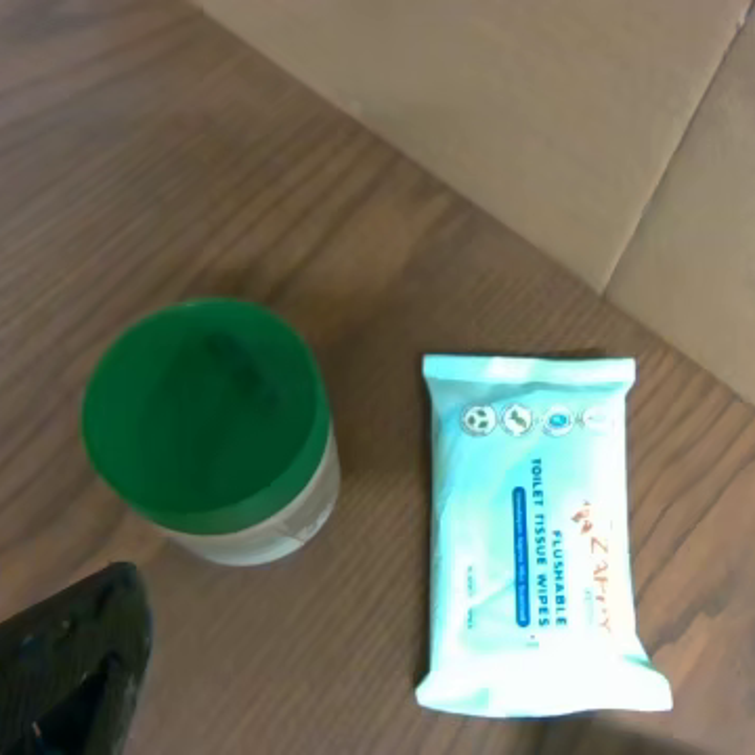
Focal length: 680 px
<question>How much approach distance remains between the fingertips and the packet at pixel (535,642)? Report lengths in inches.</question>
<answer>approximately 4.0 in</answer>
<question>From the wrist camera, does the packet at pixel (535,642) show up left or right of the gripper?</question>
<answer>right</answer>
